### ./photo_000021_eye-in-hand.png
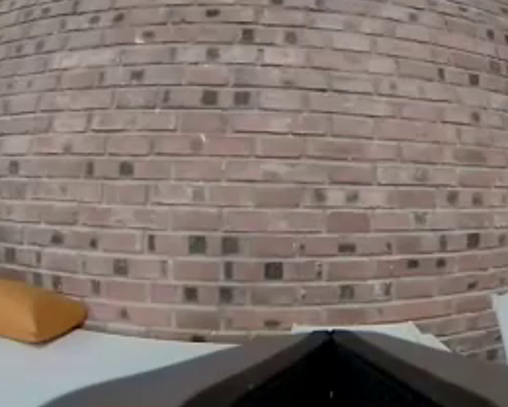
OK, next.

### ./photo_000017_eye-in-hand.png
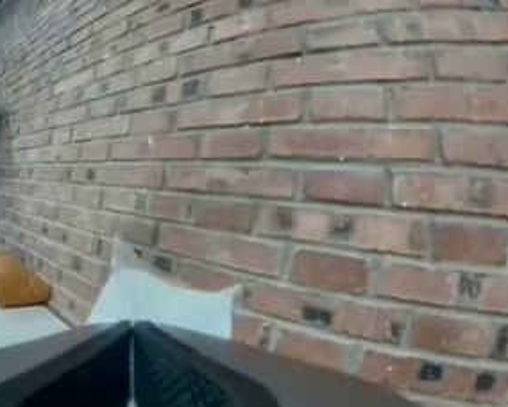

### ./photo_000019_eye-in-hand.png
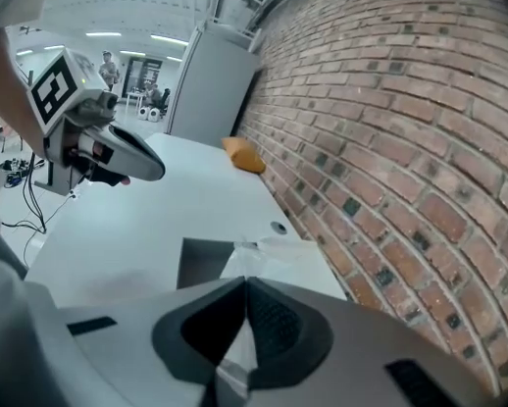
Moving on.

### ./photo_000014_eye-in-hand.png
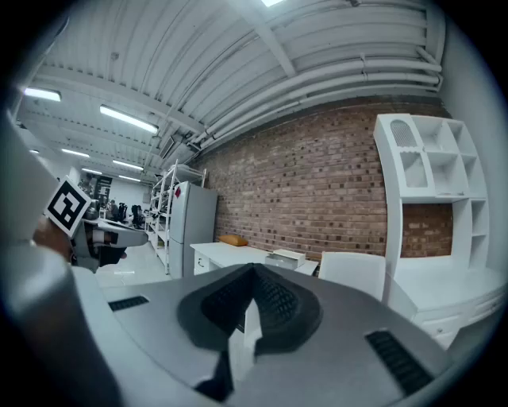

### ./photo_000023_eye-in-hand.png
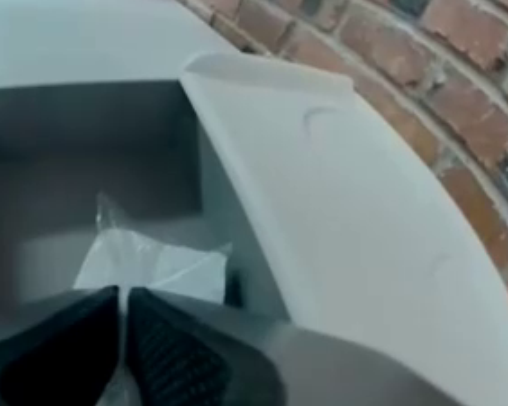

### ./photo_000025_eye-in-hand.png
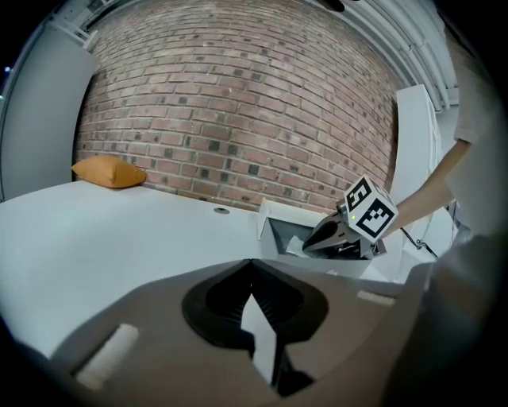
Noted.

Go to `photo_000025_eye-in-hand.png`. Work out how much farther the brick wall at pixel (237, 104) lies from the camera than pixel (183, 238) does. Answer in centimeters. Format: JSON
{"value_cm": 17.2}
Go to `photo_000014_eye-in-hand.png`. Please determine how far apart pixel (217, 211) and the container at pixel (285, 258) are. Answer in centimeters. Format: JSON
{"value_cm": 138.7}
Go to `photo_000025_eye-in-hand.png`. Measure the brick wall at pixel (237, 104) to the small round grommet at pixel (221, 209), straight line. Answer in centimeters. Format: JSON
{"value_cm": 42.8}
